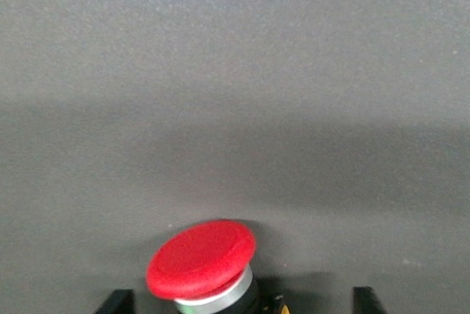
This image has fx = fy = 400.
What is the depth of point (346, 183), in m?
0.15
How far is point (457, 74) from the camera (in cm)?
13.8
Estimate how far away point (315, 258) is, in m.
0.16
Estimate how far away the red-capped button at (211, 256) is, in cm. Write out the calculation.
Real span ≈ 3.9 cm
Edges: (149, 287), (252, 236)
Span in the image = √((252 − 149)² + (287 − 236)²) = 115 px
Distance = focal length × real span ÷ span in the image = 400 × 3.9 ÷ 115 = 13.6 cm
